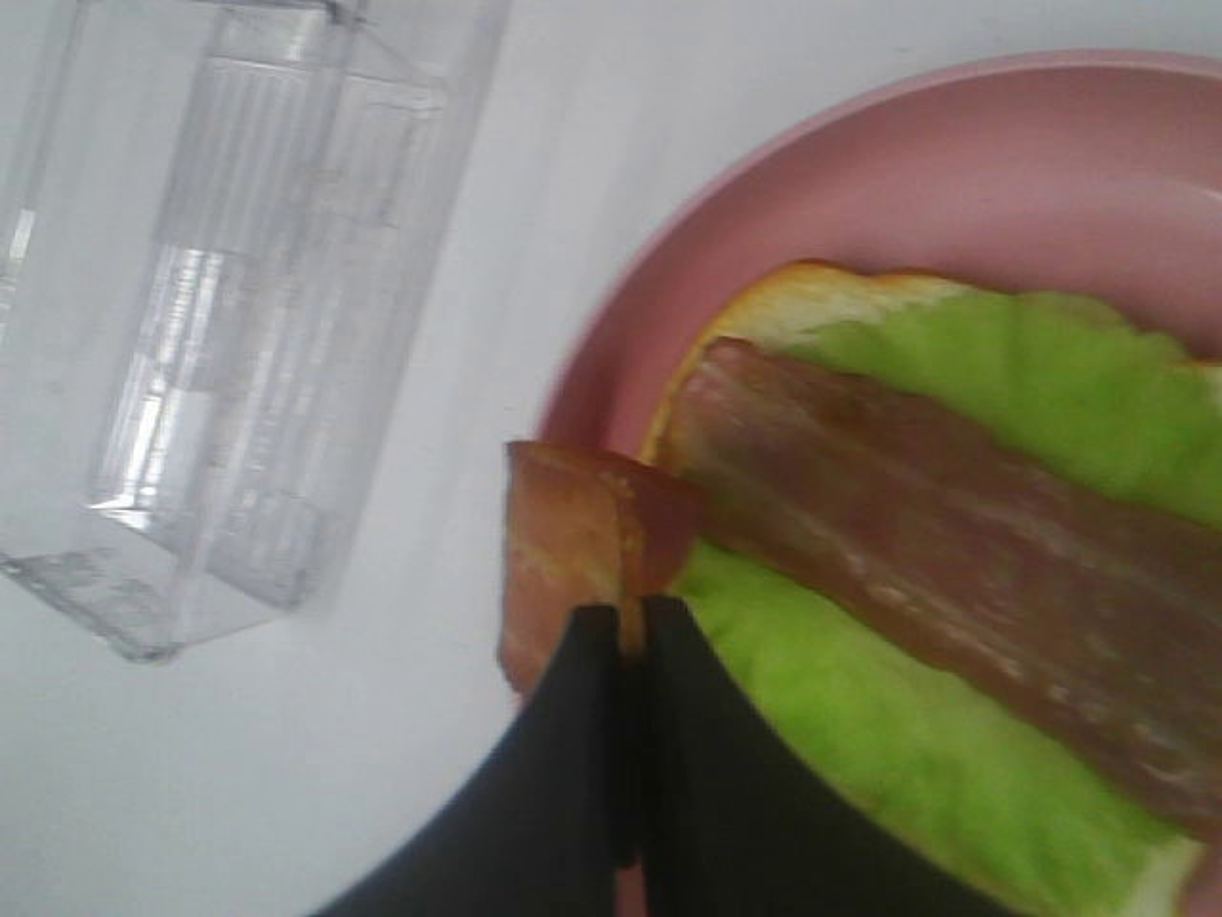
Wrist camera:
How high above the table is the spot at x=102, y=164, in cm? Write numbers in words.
zero centimetres
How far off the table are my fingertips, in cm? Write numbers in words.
eleven centimetres
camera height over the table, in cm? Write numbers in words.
twenty-two centimetres
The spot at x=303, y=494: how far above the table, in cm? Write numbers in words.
zero centimetres
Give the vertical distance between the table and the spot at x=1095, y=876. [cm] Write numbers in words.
three centimetres
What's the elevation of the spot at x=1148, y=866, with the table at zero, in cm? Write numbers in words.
three centimetres
